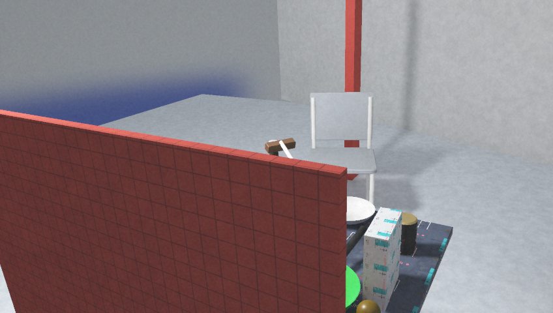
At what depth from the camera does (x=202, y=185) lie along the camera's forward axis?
22.13 inches

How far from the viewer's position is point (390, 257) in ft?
3.359

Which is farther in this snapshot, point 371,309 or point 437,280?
point 437,280

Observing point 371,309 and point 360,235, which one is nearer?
point 371,309

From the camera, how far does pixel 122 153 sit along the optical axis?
0.631 metres

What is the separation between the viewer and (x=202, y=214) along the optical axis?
581mm

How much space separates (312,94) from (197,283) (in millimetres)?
2324

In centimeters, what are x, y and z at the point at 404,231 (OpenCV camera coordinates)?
(37.2, 21.9, 122.9)

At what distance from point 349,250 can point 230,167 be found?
2.552ft

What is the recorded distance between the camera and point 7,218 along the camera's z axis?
3.029 feet

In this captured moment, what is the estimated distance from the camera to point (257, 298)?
57.7cm

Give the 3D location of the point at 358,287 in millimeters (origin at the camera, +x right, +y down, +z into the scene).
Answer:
(206, 330, 1068)

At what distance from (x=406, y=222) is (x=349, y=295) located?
286 mm

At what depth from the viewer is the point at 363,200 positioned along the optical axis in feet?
5.025

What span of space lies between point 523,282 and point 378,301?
1607 mm

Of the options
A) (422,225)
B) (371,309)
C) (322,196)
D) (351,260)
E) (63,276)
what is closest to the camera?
(322,196)

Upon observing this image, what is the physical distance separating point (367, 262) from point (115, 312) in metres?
0.567

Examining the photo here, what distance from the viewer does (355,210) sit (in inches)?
60.13

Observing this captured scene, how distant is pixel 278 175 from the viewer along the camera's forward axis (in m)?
0.489

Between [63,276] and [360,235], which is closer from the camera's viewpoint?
[63,276]

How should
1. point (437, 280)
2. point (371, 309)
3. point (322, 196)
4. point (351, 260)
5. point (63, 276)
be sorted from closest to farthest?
point (322, 196), point (63, 276), point (371, 309), point (351, 260), point (437, 280)

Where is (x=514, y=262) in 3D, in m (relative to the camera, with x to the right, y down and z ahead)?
(1.339, 0.597, 2.383)

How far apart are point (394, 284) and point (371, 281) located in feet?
0.443
